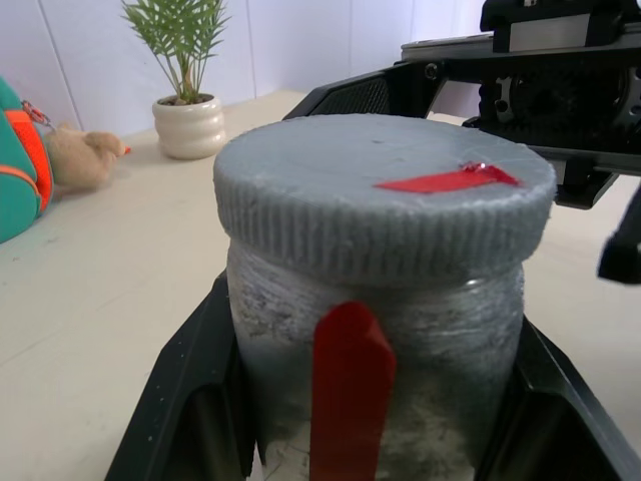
Operator: What's the 3D distance the silvery-grey jar seen at [421, 332] to the spot at pixel [566, 23]? Use inches. No need to be exact. Just the number.
Robot: 3
Operator: Estimate how far from the lens the silvery-grey jar seen at [421, 332] is. Use inches. No need to be exact. Just the number.
Robot: 2
Operator: Estimate the real-world distance between the spot at pixel [408, 456] and the spot at pixel [521, 107]. Use inches. No need to be exact. Just the number.
Robot: 4
Operator: In the actual world, the spot at pixel [618, 435] is how far from the spot at pixel [534, 51]? Use inches. No need to be exact. Just the number.
Robot: 4
Operator: Compute the depth of the spot at pixel [618, 435] in camera coordinates. Use inches. No need to be exact. Just the number.
Robot: 2
Operator: does the spot at pixel [568, 34] sit further than 5 inches away from the lens
Robot: No
Operator: Is the distance from the camera to the spot at pixel [234, 284] greater than the distance to the spot at pixel [534, 51]?
Robot: No
Operator: how far is it the spot at pixel [234, 284] to the spot at pixel [568, 34]
Use inches. No need to be exact. Just the number.
Robot: 4
